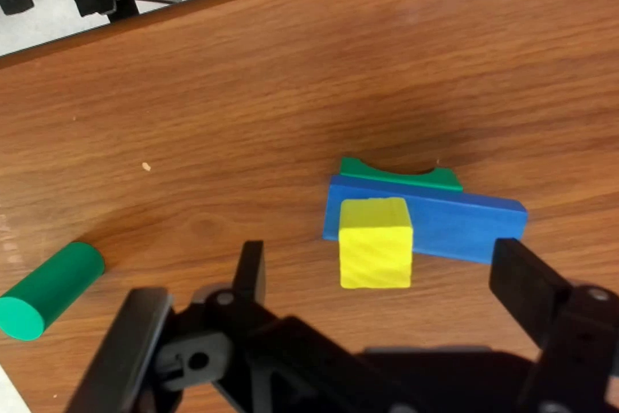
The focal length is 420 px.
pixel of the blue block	455,226
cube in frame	Yes
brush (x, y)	Not visible
